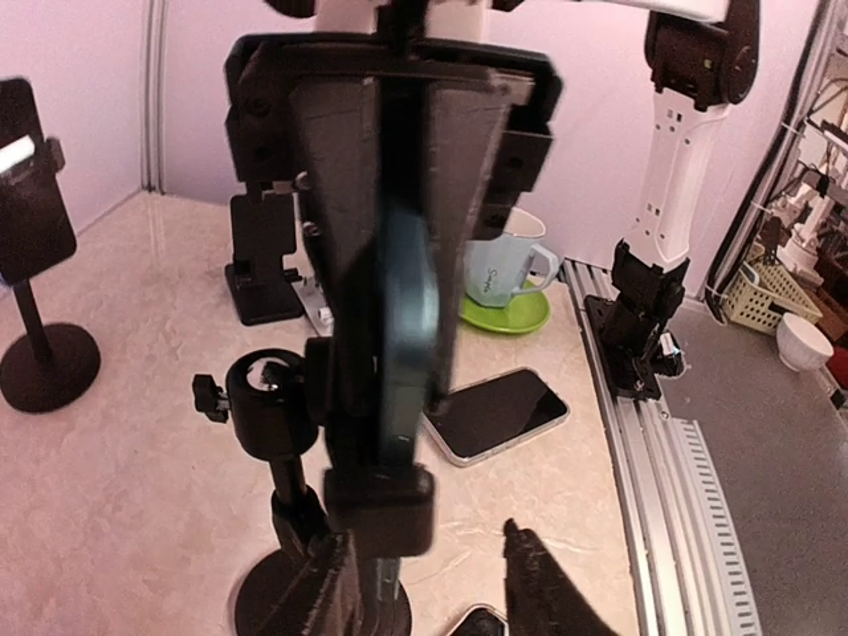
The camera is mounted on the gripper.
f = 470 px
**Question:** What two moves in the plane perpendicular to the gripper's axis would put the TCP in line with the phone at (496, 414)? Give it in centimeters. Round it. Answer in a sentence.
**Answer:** The alignment correction needed for the phone at (496, 414) in the tool frame is 7 cm right and 18 cm down.

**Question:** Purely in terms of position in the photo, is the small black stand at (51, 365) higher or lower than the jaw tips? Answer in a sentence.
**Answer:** In the photo, the small black stand at (51, 365) appears higher than the jaw tips.

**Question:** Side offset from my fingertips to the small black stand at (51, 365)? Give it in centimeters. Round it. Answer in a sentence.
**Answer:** Compared with the fingertips, the small black stand at (51, 365) sits off to the side by 35 cm left.

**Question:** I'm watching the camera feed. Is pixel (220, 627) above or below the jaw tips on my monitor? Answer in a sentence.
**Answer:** Pixel (220, 627) appears below the jaw tips in the photo.

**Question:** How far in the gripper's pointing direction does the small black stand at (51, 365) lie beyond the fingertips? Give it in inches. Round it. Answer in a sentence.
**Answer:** Looking down the gripper's axis, the fingertips are behind the small black stand at (51, 365) by 9 in.

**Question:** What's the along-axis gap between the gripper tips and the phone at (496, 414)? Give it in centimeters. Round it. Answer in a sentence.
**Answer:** The along-axis distance from the fingertips to the phone at (496, 414) works out to 29 cm.

